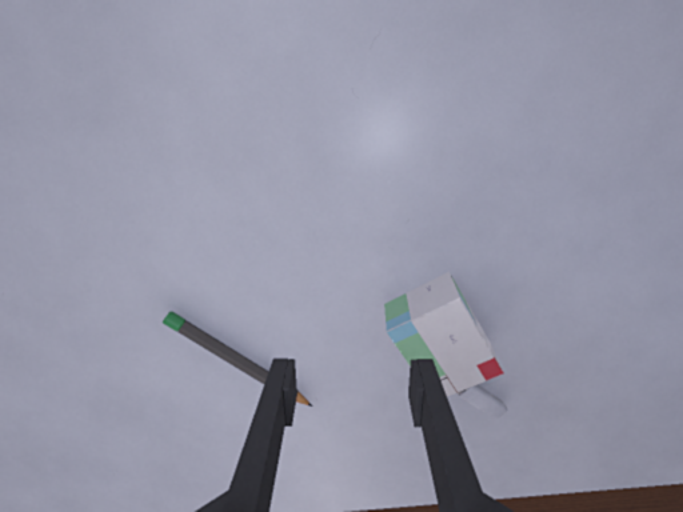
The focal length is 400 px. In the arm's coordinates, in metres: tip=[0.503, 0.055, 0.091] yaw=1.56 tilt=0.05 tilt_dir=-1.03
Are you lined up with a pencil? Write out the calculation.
Pencil: at (220, 350)
Going straight down, the gripper lands at: (358, 234)
Gap right in the image ≈ -0.094 m
Gap up in the image ≈ -0.084 m
Image right, in the arm's axes = (cos(yaw), sin(yaw)) = (cos(1.56), sin(1.56)) = (0.011, 1.000)
Image up, in the arm's axes = (-sin(yaw), cos(yaw)) = (-1.000, 0.011)
Move = gap right × image right + gap up × image up = -0.094 × (0.011, 1.000) + (-0.084) × (-1.000, 0.011) = (0.083, -0.095) m
New position = tip + move = (0.503, 0.055) + (0.083, -0.095) = (0.586, -0.040) m
Distance to move = √(0.083² + (-0.095)²) = 0.126 m
Lined up (within 0.02 m)? 0.126 ≥ 0.02, so no
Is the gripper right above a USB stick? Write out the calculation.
USB stick: at (483, 400)
Going straight down, the gripper lands at: (358, 234)
Gap right in the image ≈ 0.090 m
Gap up in the image ≈ -0.122 m
Image right, in the arm's axes = (cos(yaw), sin(yaw)) = (cos(1.56), sin(1.56)) = (0.011, 1.000)
Image up, in the arm's axes = (-sin(yaw), cos(yaw)) = (-1.000, 0.011)
Move = gap right × image right + gap up × image up = 0.090 × (0.011, 1.000) + (-0.122) × (-1.000, 0.011) = (0.123, 0.089) m
New position = tip + move = (0.503, 0.055) + (0.123, 0.089) = (0.626, 0.144) m
Distance to move = √(0.123² + 0.089²) = 0.152 m
Lined up (within 0.02 m)? 0.152 ≥ 0.02, so no
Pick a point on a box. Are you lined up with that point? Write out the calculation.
Box: at (442, 334)
Going straight down, the gripper lands at: (358, 234)
Gap right in the image ≈ 0.050 m
Gap up in the image ≈ -0.047 m
Image right, in the arm's axes = (cos(yaw), sin(yaw)) = (cos(1.56), sin(1.56)) = (0.011, 1.000)
Image up, in the arm's axes = (-sin(yaw), cos(yaw)) = (-1.000, 0.011)
Move = gap right × image right + gap up × image up = 0.050 × (0.011, 1.000) + (-0.047) × (-1.000, 0.011) = (0.048, 0.049) m
New position = tip + move = (0.503, 0.055) + (0.048, 0.049) = (0.551, 0.104) m
Distance to move = √(0.048² + 0.049²) = 0.069 m
Lined up (within 0.02 m)? 0.069 ≥ 0.02, so no
